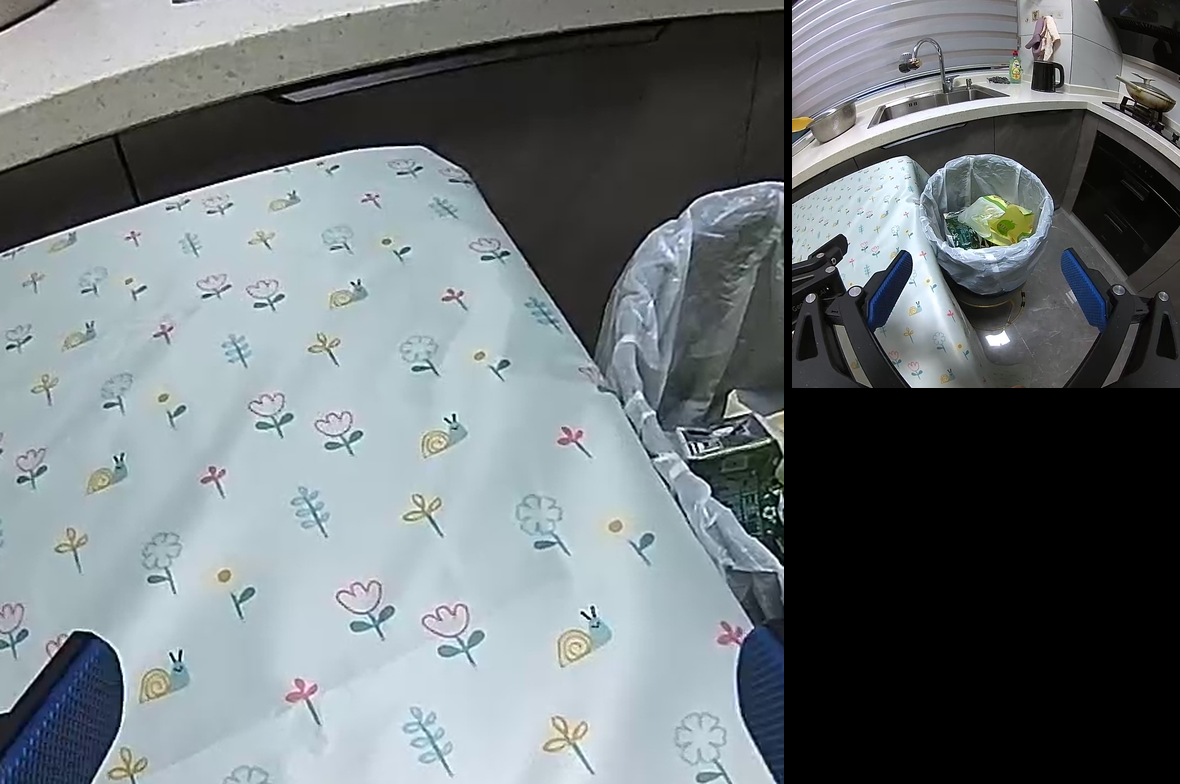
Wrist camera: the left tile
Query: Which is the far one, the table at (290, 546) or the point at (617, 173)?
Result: The point at (617, 173).
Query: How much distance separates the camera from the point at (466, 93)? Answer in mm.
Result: 538 mm.
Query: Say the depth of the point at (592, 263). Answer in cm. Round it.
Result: 68 cm.
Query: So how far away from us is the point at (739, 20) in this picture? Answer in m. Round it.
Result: 0.54 m.
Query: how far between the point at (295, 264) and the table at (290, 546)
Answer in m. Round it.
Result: 0.16 m.
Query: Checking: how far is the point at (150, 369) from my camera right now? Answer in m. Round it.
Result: 0.35 m.
